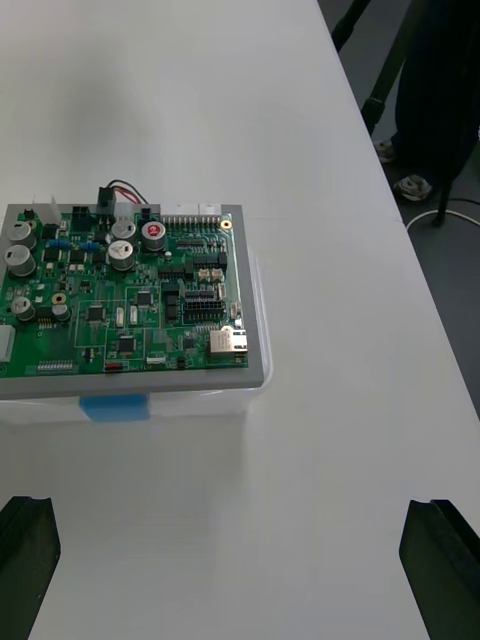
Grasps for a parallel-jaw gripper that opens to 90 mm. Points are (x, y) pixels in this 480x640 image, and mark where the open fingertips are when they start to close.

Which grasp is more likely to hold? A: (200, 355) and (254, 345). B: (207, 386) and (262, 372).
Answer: A

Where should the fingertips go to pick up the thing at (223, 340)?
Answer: [[225, 322], [228, 374]]

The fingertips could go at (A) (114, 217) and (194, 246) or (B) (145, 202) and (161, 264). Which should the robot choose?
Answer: B

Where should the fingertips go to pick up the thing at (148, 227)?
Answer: [[132, 206], [168, 261]]

